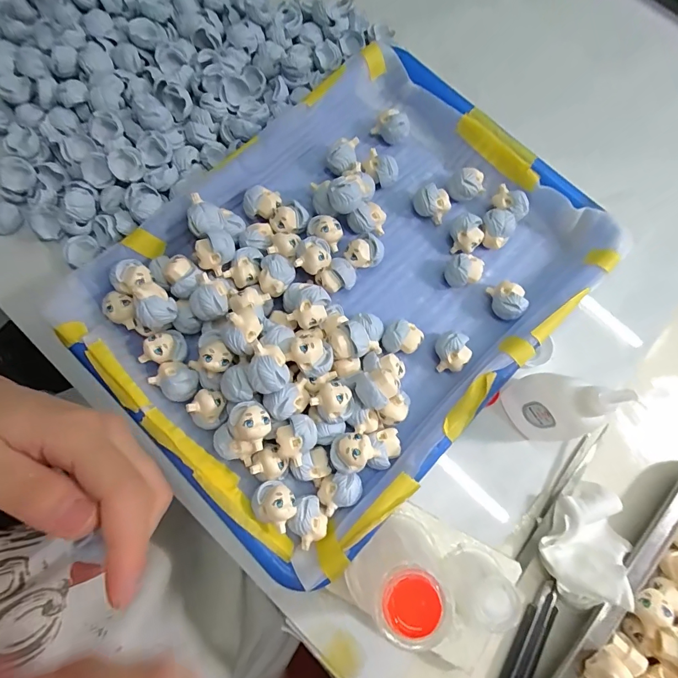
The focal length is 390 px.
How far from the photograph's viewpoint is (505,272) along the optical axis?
30.3 cm

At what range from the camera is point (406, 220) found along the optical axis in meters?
0.308

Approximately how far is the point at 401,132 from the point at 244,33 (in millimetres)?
149

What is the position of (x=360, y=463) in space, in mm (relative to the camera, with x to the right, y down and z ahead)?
(13, 73, 233)

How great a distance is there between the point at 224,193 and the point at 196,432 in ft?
0.550

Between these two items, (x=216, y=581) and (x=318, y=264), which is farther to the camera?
(x=216, y=581)

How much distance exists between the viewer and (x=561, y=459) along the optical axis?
275mm

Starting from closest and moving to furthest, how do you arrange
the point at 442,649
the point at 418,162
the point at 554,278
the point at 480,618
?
the point at 480,618, the point at 442,649, the point at 554,278, the point at 418,162

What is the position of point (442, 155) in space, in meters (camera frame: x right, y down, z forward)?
(0.085, -0.151, 0.325)

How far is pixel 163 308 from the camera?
24.6 cm

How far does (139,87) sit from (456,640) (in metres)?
0.443

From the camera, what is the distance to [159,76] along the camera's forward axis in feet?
1.017

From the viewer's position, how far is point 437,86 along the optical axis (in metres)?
0.323

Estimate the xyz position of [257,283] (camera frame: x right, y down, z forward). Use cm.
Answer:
(-5.6, -3.8, 27.1)

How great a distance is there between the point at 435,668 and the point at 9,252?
40.9 centimetres

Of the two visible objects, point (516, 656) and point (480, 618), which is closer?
point (480, 618)

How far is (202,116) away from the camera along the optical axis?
11.77 inches

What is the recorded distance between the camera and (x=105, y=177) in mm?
285

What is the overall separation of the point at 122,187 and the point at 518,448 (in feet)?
1.123

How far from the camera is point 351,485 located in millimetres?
242

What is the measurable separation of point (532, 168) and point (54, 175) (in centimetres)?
35.9

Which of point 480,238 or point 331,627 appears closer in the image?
point 331,627

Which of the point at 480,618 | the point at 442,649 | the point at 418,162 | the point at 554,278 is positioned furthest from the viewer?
the point at 418,162
